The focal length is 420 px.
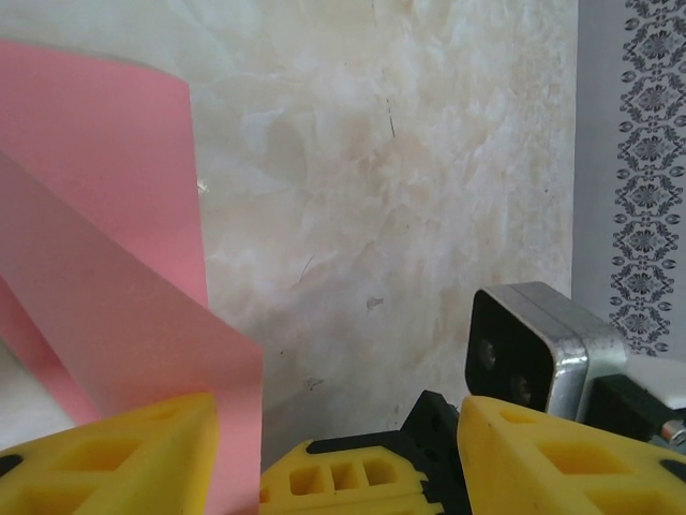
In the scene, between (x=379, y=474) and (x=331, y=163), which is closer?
(x=379, y=474)

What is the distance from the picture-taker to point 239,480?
100 mm

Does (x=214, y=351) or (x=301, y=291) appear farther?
(x=301, y=291)

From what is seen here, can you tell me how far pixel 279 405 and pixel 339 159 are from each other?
4.17 inches

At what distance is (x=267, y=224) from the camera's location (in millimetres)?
157

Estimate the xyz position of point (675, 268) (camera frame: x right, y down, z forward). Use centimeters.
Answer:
(43.8, 1.0, 53.8)

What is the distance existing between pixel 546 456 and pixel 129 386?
0.259ft

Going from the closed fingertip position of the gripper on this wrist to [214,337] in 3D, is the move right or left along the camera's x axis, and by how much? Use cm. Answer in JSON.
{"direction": "left", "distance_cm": 2.5}

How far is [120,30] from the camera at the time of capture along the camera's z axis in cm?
11.2

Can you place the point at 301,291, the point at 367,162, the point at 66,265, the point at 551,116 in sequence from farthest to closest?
the point at 551,116 > the point at 367,162 > the point at 301,291 > the point at 66,265

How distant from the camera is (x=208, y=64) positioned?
133 millimetres

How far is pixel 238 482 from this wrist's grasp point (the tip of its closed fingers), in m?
0.031

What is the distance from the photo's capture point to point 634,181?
53.6 cm

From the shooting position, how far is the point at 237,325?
0.150 meters

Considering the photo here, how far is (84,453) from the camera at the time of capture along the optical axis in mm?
70

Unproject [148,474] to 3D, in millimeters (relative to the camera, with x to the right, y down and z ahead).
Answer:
(-28, 32, 62)

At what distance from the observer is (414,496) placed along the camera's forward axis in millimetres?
116

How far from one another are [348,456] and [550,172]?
0.407 metres

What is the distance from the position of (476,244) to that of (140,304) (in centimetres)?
26.4

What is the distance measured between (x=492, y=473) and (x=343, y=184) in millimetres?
136

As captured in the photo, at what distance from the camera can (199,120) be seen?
0.435ft

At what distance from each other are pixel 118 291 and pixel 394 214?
0.527 ft

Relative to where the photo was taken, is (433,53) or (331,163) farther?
(433,53)

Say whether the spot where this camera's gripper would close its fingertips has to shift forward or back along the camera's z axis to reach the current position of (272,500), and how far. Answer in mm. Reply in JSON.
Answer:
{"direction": "forward", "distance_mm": 20}

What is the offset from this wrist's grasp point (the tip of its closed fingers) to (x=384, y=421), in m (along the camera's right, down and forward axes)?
(0.026, 0.053, 0.137)

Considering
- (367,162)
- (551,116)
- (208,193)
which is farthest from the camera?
(551,116)

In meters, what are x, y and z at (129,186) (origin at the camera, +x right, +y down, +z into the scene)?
(-0.058, -0.021, 0.117)
